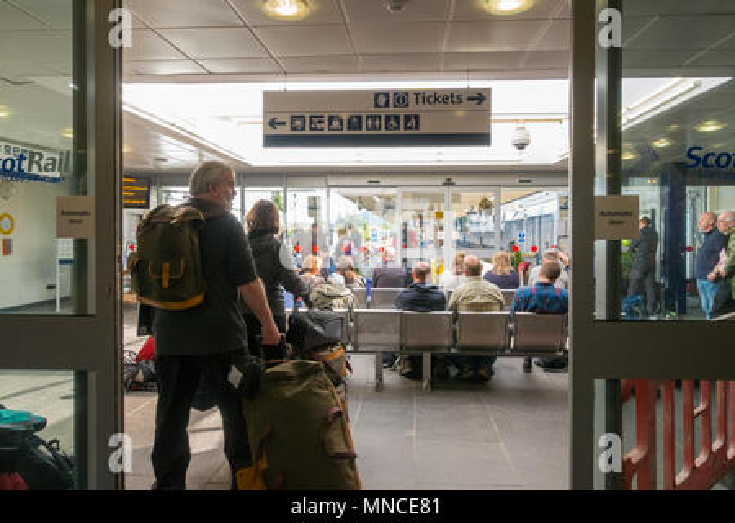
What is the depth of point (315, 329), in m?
2.926
